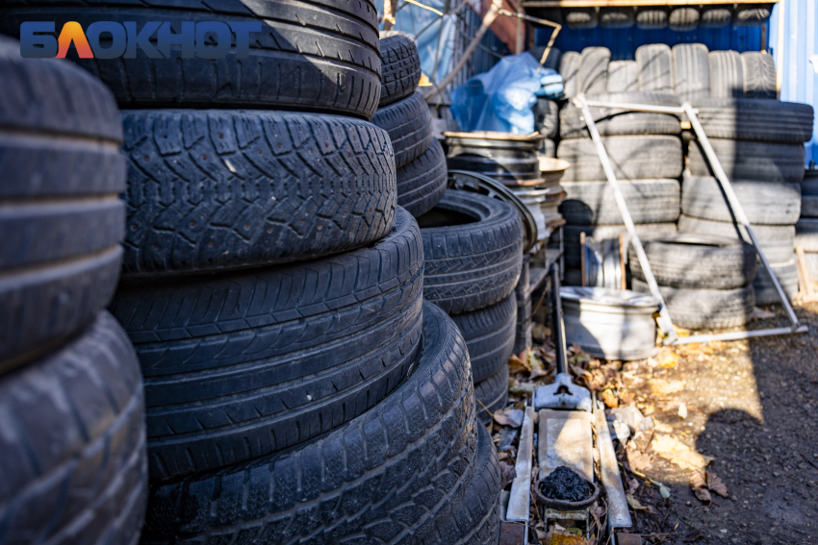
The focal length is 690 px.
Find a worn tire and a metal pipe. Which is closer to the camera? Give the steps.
Worn tire: at (273, 350), depth ~ 127.6 cm
Metal pipe: at (627, 220), depth ~ 317.1 cm
Compare the depths: 127.6 < 317.1
Closer to the camera: worn tire
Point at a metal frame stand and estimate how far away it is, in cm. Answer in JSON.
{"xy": [729, 199], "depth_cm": 332.9}
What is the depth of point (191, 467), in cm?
126.3
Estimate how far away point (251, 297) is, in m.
1.274
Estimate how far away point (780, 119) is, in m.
3.362
